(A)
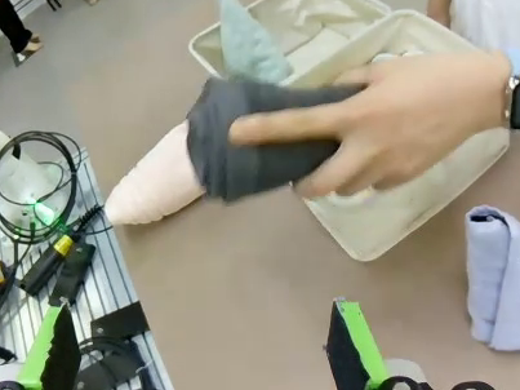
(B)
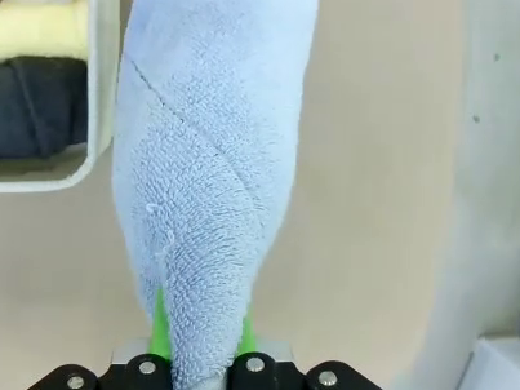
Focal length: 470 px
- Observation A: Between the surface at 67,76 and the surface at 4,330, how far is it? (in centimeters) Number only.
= 244.4
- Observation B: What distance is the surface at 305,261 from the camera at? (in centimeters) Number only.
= 49.2
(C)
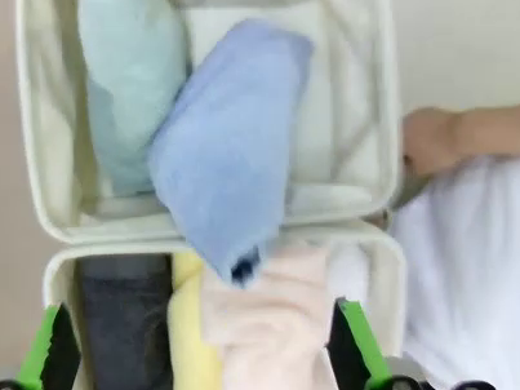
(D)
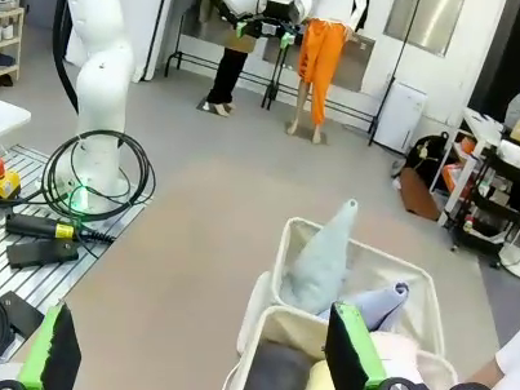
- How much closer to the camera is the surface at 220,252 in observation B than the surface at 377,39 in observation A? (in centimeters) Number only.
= 52.1
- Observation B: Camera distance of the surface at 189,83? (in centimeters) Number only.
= 14.4
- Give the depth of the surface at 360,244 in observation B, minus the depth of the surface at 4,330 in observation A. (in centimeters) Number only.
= -40.3
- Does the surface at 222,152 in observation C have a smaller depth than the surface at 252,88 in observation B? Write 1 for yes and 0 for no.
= 0
